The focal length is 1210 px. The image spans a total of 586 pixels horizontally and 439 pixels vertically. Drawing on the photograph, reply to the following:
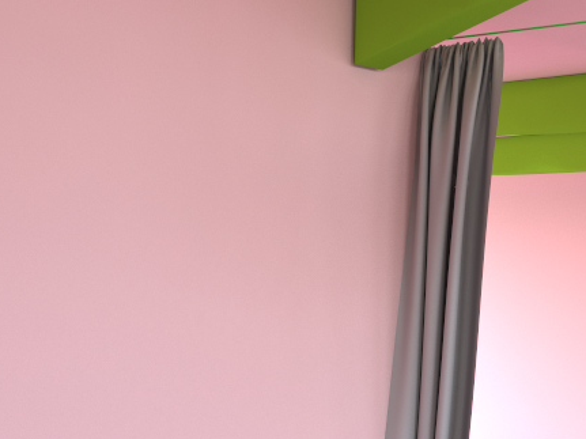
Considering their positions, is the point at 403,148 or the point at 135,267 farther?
the point at 403,148

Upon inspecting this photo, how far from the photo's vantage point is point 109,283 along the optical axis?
3453mm

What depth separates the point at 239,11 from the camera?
382 cm

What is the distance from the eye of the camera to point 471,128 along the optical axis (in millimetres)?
4146

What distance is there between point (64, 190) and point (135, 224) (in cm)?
25

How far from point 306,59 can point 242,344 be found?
0.97 m

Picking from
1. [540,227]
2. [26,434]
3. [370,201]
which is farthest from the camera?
[540,227]

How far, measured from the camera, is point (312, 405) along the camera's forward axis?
4017 mm

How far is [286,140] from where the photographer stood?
156 inches

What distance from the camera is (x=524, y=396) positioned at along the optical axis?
30.6 feet

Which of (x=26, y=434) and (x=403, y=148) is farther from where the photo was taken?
(x=403, y=148)

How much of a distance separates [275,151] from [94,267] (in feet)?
2.59

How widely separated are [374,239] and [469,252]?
35 centimetres

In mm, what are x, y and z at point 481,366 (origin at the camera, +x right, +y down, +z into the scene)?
(1527, 1186, 9628)

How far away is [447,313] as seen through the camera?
4141mm

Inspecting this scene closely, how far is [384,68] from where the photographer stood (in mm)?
4244

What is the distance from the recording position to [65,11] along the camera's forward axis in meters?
3.37

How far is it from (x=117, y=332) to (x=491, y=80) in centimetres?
166

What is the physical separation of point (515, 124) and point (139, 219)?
10.0 ft

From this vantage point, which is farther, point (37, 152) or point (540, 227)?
point (540, 227)

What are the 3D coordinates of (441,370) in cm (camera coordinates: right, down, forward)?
(52, 53, 416)

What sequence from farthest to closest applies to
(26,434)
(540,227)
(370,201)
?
(540,227)
(370,201)
(26,434)

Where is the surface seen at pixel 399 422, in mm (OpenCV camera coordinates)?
(377, 721, 4251)
